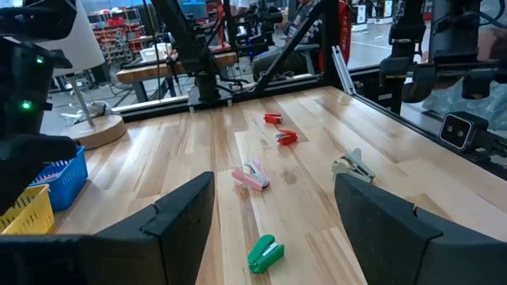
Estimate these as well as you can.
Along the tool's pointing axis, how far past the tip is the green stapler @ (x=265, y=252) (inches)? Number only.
4.4

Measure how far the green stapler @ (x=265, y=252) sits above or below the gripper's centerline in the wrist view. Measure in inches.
down: 5.4

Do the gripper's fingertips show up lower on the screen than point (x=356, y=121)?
yes

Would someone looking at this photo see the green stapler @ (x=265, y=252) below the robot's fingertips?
yes

